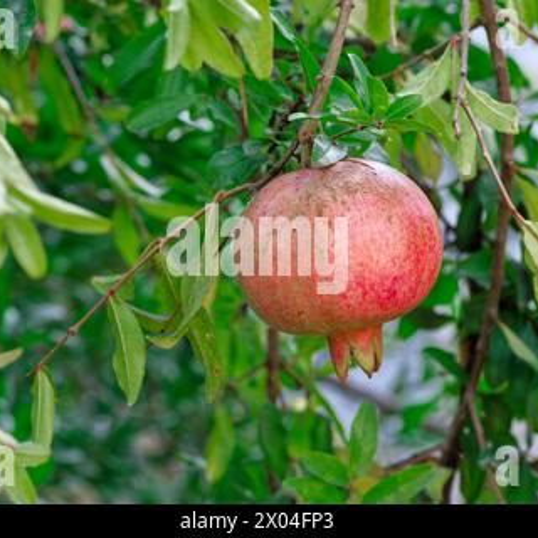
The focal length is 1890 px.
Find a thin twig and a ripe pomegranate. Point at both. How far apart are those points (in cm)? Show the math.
Thin twig: pixel (157, 249), depth ≈ 82.5 cm
Ripe pomegranate: pixel (370, 256), depth ≈ 76.5 cm
Difference in the image plane ≈ 9.0 cm
Depth difference = 82.5 - 76.5 = 6.0 cm
Total distance = sqrt(difference in the image plane^2 + depth difference^2) = sqrt(9.0^2 + 6.0^2) = 10.8 cm
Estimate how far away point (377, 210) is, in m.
0.771
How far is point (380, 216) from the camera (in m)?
0.770
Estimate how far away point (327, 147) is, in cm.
80.3
